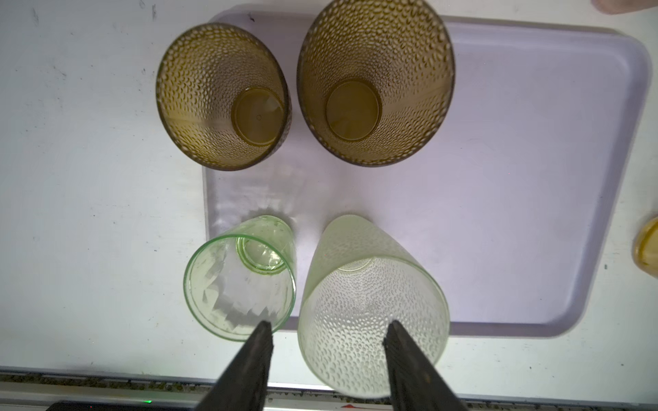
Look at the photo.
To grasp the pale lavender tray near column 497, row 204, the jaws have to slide right.
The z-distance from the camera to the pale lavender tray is 22 centimetres.
